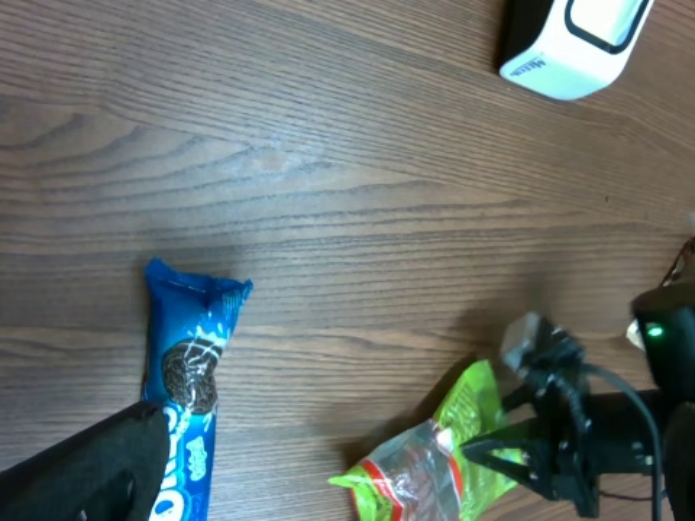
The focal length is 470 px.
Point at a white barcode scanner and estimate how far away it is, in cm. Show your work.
Position in the image: (569, 36)
Endpoints: (503, 49), (632, 49)
Span in the image = 632 − 503 = 129 px
Real span ≈ 10.0 cm
Distance = focal length × real span / span in the image = 470 × 10.0 / 129 = 36.4 cm
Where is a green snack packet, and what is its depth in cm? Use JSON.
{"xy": [414, 482], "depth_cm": 36.4}
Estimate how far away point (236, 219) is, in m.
0.31
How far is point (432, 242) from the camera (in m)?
0.38
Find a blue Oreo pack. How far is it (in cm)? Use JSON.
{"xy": [199, 301], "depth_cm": 27.3}
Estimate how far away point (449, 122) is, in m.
0.37
